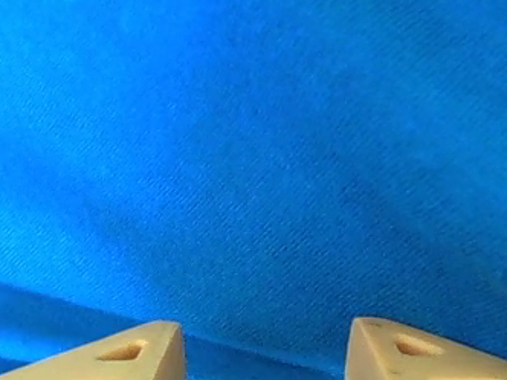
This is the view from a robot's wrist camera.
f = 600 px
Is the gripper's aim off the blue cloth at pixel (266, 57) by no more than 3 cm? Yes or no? No
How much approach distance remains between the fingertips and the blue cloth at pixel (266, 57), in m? 0.016 m
